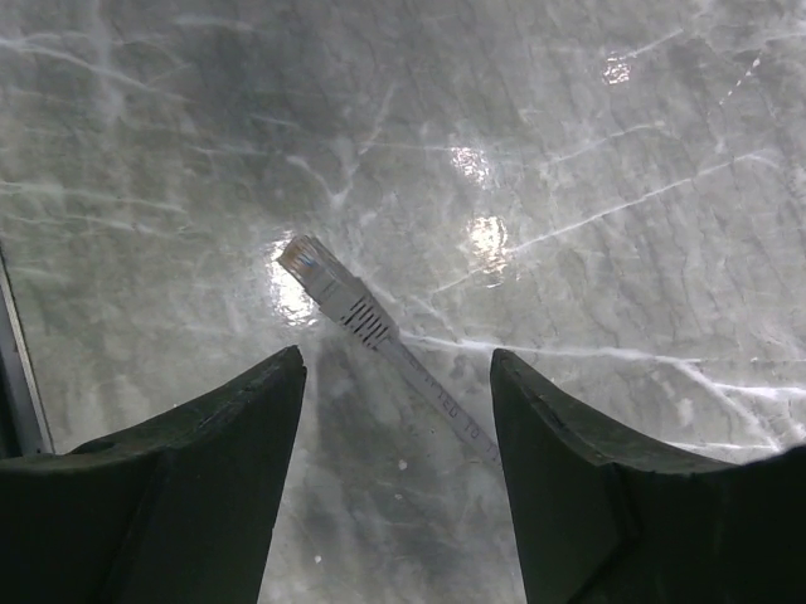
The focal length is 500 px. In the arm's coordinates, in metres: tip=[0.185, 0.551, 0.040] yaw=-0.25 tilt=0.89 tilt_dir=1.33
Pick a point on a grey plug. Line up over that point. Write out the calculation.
Grey plug: pixel (321, 279)
Going straight down, the gripper lands at: (398, 354)
Error right in the picture: about -0.026 m
Error up in the picture: about 0.025 m
Picture right, in the arm's axes = (cos(yaw), sin(yaw)) = (cos(-0.25), sin(-0.25)) = (0.969, -0.247)
Picture up, in the arm's axes = (-sin(yaw), cos(yaw)) = (0.247, 0.969)
Move = error right * picture right + error up * picture up = -0.026 * (0.969, -0.247) + 0.025 * (0.247, 0.969) = (-0.019, 0.031) m
Target = tip + move = (0.185, 0.551) + (-0.019, 0.031) = (0.166, 0.582) m
Distance to move = sqrt((-0.019)^2 + 0.031^2) = 0.036 m
Already lined up (within 0.02 m)? 0.036 >= 0.02, so no
